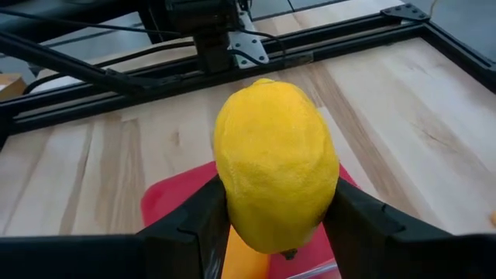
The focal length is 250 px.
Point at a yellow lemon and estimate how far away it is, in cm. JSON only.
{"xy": [275, 163], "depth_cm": 7.8}
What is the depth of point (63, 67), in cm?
33.8
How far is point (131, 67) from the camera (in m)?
0.49
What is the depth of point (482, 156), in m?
0.29
